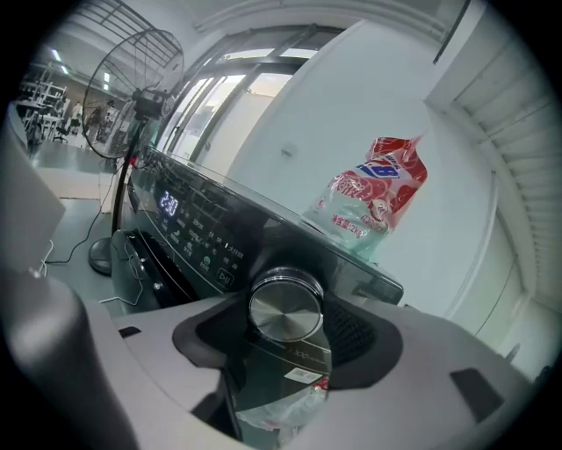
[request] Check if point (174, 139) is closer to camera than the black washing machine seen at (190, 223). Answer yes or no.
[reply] no
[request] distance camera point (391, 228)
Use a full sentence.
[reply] From the lens, point (391, 228) is about 16.3 cm away.
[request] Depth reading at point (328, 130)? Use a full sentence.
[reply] The photo places point (328, 130) at a depth of 83.5 cm.
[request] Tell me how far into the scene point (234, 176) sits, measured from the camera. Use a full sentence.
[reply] Point (234, 176) lies at roughly 101.7 cm from the camera.
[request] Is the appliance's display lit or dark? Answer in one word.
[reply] Lit
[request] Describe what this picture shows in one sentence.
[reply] A fisheye view from a gripper shows its jaws around the round silver knob of a dark washing machine, with a red and white detergent bag on top and a large fan in the background.
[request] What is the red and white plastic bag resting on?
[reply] The bag is resting on top of the dark washing machine.
